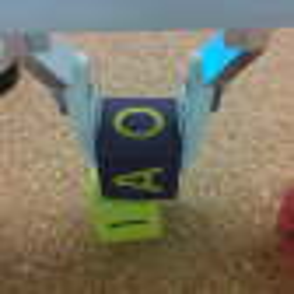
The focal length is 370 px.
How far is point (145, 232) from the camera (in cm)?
19.7
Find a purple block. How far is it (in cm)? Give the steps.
Pixel: (138, 148)
Endpoints: (96, 148), (180, 148)
Size in pixels = 180 - 96 = 84 px
True size ~ 3.9 cm
Depth = focal length * true size / size in pixels = 370 * 3.9 / 84 = 17.2 cm
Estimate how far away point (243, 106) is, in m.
0.270
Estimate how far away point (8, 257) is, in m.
0.201
